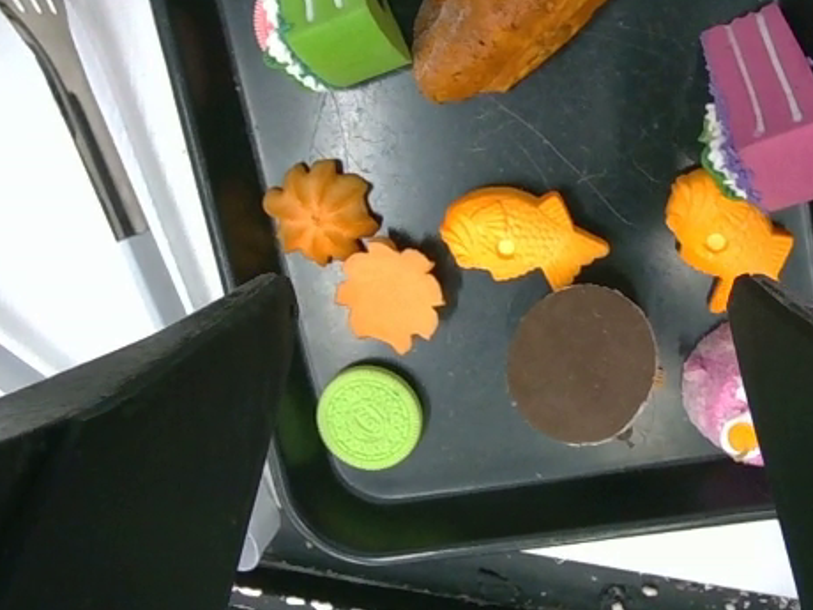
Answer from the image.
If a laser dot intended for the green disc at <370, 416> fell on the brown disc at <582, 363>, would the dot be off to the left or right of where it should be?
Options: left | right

right

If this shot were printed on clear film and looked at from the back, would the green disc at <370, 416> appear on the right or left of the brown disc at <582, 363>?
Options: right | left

right

